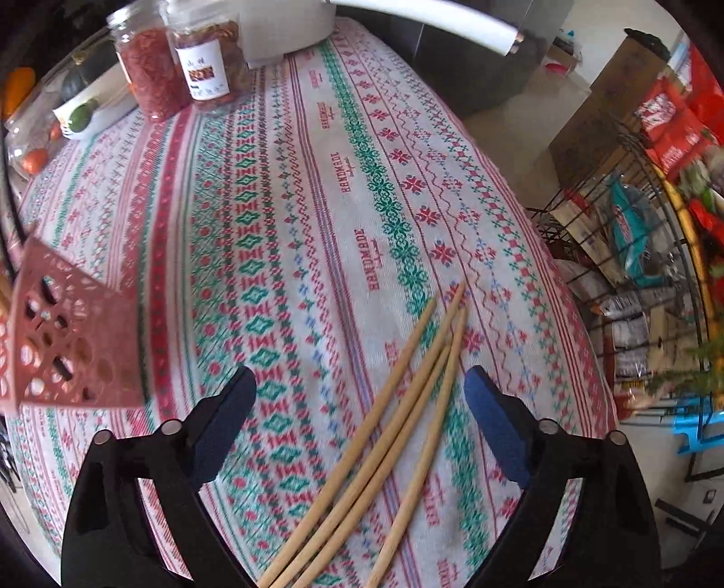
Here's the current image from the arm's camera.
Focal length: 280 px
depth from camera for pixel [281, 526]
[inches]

The depth is 4.3 in.

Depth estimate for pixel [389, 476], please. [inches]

The camera is 5.0 in from pixel [389, 476].

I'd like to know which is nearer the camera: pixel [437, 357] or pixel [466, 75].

Looks like pixel [437, 357].

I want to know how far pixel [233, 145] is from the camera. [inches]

Roughly 7.3 in from the viewpoint.

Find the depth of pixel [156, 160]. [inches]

6.9 in, roughly.

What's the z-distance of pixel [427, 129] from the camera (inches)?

Looks like 8.4 in.

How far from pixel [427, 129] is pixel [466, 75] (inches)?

About 18.5 in, straight-line.

